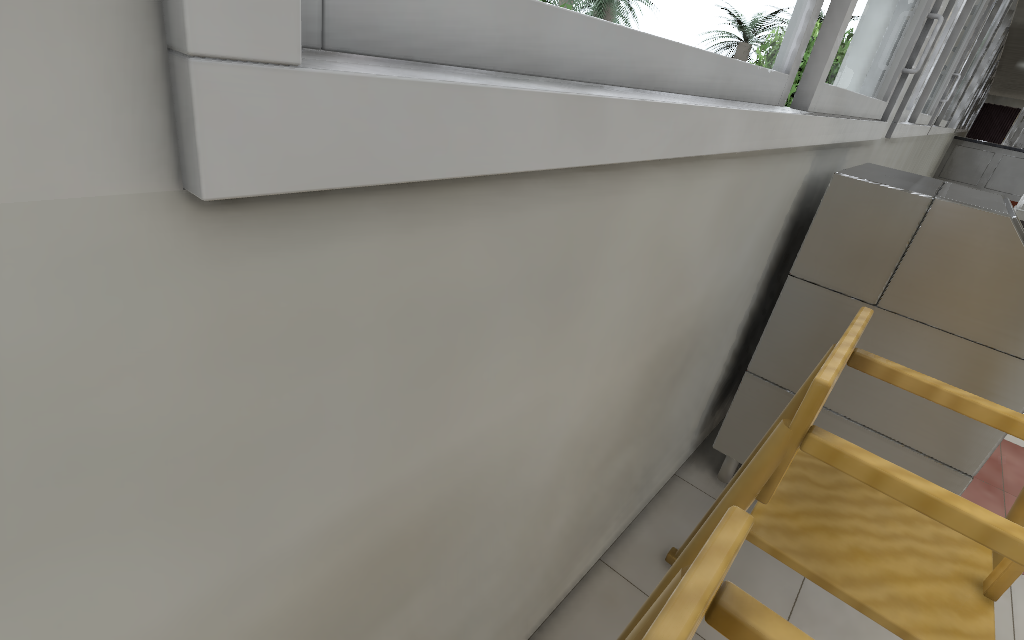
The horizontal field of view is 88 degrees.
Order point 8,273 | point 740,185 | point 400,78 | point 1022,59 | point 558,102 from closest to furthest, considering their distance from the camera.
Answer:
point 8,273, point 400,78, point 558,102, point 740,185, point 1022,59

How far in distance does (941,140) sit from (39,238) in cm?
821.8

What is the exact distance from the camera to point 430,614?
678mm

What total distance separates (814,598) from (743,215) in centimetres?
99.5

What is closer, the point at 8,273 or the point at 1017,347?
the point at 8,273

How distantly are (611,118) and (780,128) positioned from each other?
0.57 metres

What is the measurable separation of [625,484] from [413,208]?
100.6cm

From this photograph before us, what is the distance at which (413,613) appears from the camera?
638mm

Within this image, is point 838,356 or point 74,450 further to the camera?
point 838,356

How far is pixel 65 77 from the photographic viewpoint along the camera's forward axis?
0.668 ft

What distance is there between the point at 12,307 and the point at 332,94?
0.541 ft

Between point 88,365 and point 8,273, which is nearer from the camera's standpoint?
point 8,273

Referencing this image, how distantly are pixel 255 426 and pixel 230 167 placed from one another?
17.3 centimetres

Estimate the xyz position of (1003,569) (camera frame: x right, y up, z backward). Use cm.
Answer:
(64.9, -32.9, -70.6)

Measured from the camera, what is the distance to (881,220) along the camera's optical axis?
119.4cm

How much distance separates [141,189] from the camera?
0.24 meters

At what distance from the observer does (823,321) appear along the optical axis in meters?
1.32

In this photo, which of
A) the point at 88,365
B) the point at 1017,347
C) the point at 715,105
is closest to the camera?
the point at 88,365

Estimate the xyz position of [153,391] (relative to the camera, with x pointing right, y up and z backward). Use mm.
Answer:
(-189, -38, -281)

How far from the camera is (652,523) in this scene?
1.46m

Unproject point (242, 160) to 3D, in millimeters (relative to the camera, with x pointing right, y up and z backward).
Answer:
(-124, 74, -247)

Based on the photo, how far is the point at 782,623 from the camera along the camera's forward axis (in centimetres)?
41.2

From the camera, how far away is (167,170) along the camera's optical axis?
243 millimetres
